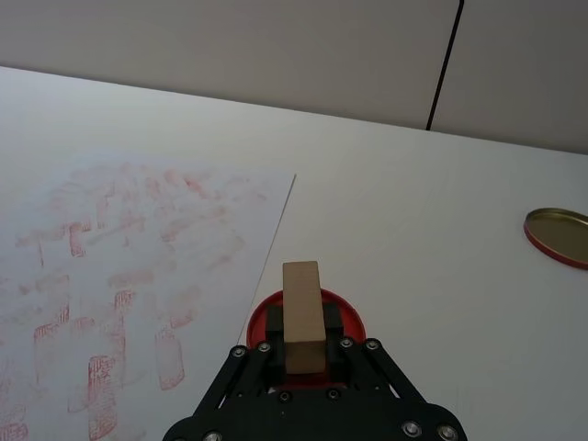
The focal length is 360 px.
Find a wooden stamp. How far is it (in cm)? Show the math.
Location: (303, 313)
Edge pixels: (301, 262), (306, 375)
Apparent size = sqrt((306 - 301)^2 + (375 - 262)^2) = 113 px
True size: about 5.2 cm
Distance from the camera = focal length * true size / apparent size = 360 * 5.2 / 113 = 16.6 cm
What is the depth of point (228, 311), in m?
0.218
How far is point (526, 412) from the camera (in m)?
0.177
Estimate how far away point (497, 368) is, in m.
0.194
